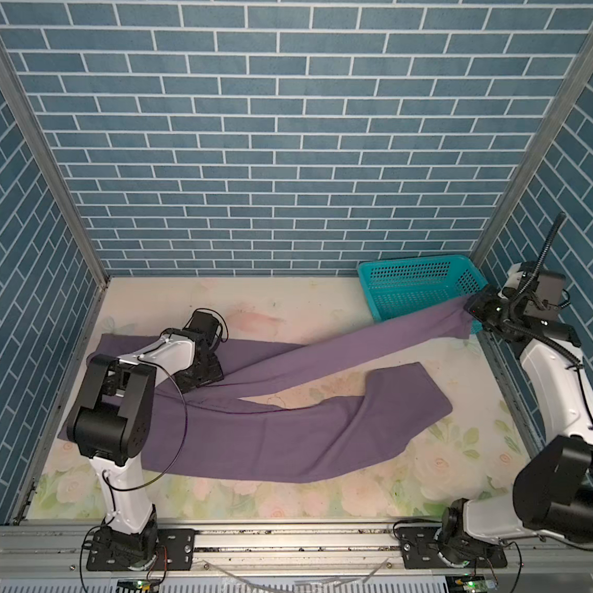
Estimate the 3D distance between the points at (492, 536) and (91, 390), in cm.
63.9
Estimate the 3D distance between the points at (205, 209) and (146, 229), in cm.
19.3
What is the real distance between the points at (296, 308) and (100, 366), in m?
0.70
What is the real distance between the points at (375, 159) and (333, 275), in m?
0.41
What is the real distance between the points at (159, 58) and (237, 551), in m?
1.01
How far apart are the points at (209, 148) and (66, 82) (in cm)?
32.5
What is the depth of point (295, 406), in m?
0.95
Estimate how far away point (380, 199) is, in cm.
105.4
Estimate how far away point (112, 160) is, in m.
0.96
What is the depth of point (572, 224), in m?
0.84
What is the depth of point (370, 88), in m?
0.83
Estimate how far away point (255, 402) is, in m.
0.95
